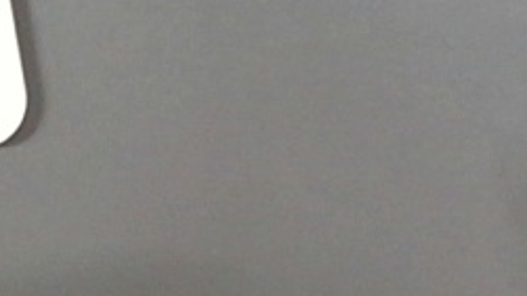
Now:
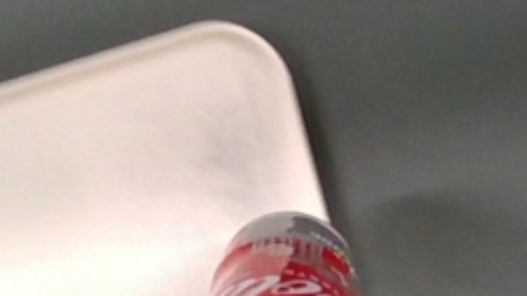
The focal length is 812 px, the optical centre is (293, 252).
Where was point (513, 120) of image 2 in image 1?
out of view
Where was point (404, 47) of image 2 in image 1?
out of view
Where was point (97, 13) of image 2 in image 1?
out of view
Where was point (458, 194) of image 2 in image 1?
out of view
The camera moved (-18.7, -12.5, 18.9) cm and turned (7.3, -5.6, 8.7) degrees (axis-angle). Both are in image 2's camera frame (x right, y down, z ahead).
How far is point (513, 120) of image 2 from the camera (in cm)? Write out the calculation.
Match in image 1: out of view, so can't triangulate
Estimated depth ≈ 36.7 cm
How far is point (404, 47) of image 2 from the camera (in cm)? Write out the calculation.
Match in image 1: out of view, so can't triangulate
Estimated depth ≈ 36.7 cm
